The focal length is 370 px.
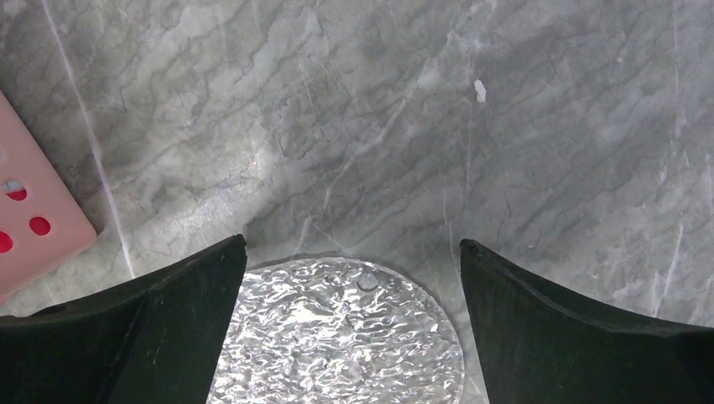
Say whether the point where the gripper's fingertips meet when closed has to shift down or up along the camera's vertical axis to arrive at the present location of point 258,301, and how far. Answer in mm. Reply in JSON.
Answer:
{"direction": "down", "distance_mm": 27}

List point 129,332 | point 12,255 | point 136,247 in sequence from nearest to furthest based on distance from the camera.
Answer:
point 129,332 < point 12,255 < point 136,247

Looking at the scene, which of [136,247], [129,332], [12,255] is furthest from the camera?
[136,247]

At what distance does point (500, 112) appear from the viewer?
138 mm

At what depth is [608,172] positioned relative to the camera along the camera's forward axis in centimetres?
14.2

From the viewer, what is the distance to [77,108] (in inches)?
5.67

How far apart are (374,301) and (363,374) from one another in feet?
0.13

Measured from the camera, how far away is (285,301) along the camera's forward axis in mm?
163

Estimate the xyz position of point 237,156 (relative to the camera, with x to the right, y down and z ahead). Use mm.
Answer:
(-50, -17, 147)

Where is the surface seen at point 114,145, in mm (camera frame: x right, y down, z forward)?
(-102, -22, 148)

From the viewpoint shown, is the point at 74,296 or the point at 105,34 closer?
the point at 105,34

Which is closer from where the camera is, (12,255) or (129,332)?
(129,332)

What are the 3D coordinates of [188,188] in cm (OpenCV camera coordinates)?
(-7.3, -0.5, 15.1)

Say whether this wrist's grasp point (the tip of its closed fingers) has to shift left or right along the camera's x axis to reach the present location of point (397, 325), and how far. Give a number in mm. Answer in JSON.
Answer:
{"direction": "right", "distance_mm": 21}

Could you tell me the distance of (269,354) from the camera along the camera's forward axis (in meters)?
0.17

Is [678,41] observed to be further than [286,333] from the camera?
No

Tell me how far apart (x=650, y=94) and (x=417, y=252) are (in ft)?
0.35

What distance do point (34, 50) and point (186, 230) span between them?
0.289 ft

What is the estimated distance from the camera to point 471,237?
15.2 centimetres

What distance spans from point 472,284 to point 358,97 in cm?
8.1

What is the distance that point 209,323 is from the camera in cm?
11.7

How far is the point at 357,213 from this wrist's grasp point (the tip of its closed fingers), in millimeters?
14

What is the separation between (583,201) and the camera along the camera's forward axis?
5.73 inches

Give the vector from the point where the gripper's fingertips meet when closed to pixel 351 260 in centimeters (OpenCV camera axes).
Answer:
(0.1, 0.7, 0.8)

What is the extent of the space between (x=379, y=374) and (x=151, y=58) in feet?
0.55

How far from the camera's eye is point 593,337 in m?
0.06
